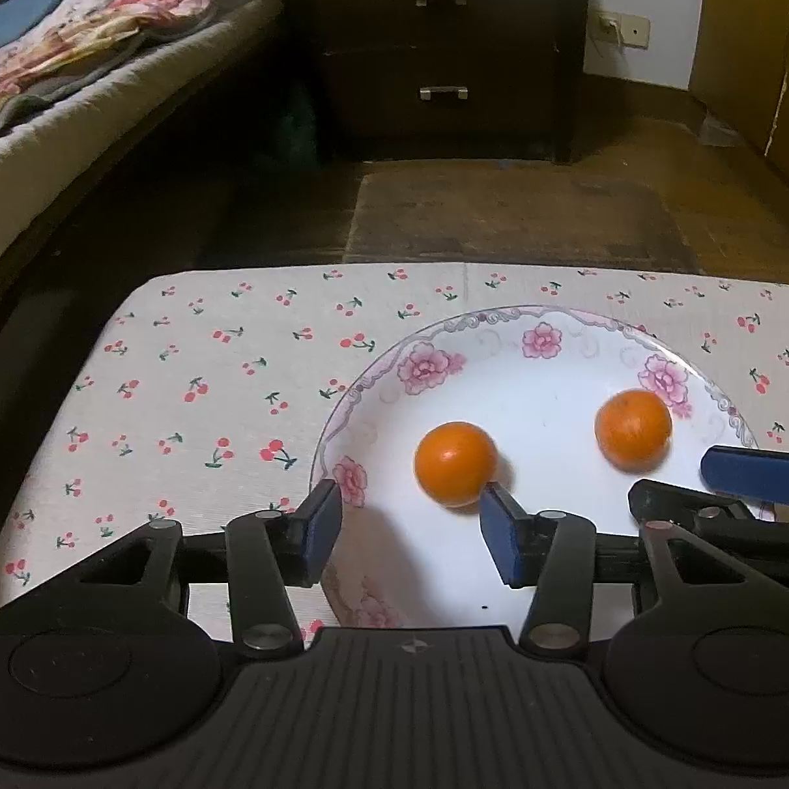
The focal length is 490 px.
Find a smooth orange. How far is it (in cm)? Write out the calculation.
Position in the image: (456, 458)
Edges: (430, 496), (478, 427)
Apparent size = √((478 − 430)² + (496 − 427)²) = 84 px
True size ≈ 3.1 cm
Distance = focal length × true size / apparent size = 490 × 3.1 / 84 = 18.1 cm
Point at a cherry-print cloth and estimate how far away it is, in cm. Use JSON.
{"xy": [199, 404], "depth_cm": 24.0}
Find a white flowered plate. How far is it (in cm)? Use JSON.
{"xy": [532, 375], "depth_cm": 22.8}
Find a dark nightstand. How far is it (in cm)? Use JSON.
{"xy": [438, 49], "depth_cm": 75.7}
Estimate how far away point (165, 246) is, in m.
0.414
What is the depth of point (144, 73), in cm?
33.1
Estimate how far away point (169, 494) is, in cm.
20.5
